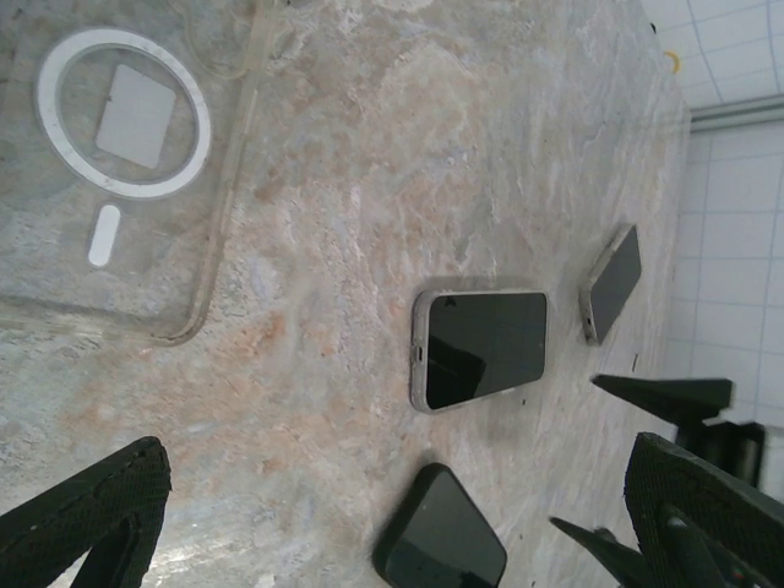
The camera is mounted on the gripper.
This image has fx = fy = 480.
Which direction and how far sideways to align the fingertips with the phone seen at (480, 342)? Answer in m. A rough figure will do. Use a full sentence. Relative to the jaws, the side-to-side position of the phone seen at (480, 342) is 0.06 meters to the right.
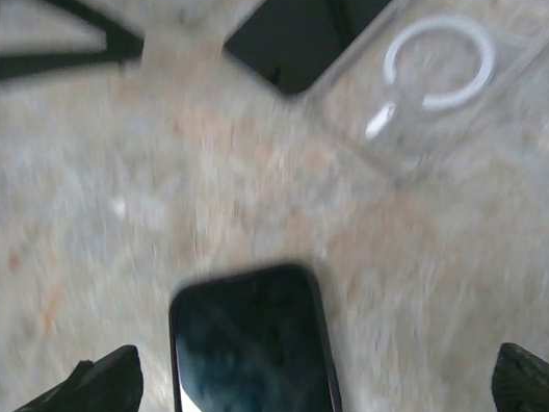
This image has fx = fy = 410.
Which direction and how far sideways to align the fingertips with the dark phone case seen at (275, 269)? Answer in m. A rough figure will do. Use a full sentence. Relative to the jaws, the side-to-side position of the dark phone case seen at (275, 269) is 0.02 meters to the left.
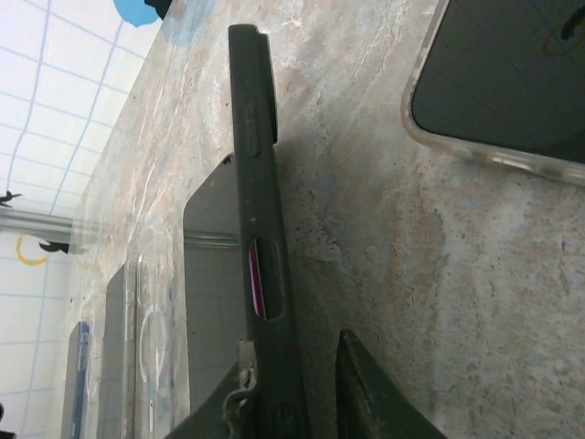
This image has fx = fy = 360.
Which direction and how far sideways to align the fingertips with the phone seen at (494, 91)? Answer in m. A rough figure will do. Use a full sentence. Relative to the jaws, the side-to-side position of the phone seen at (494, 91) is 0.05 meters to the right.
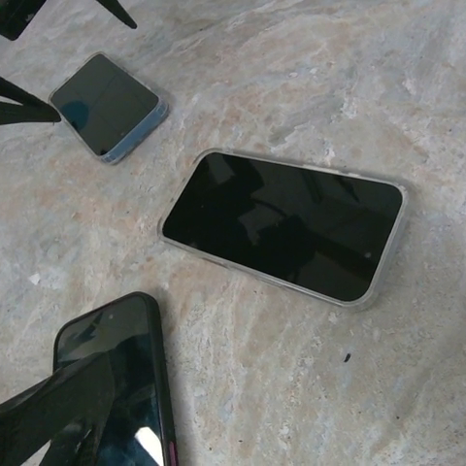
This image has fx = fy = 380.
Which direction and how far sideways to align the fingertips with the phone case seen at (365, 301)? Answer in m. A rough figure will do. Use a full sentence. Relative to the jaws, the side-to-side position of the phone case seen at (365, 301) is 0.03 meters to the right.
